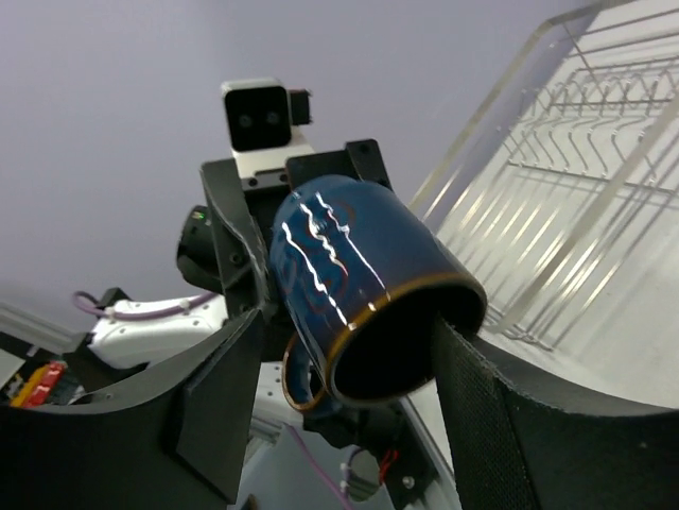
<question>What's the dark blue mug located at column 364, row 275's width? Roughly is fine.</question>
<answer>65 mm</answer>
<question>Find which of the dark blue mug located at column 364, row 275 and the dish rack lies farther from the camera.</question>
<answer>the dish rack</answer>
